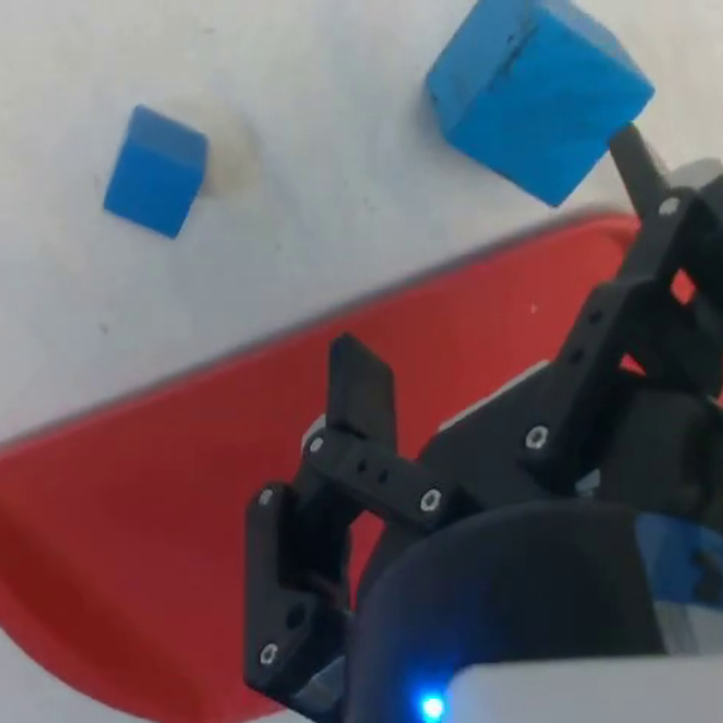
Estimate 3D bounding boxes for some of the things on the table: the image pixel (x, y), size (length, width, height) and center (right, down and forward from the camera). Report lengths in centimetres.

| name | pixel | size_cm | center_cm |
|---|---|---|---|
| blue cube | [158, 172] | [3.0, 2.8, 2.9] | [-7.3, -7.0, 33.0] |

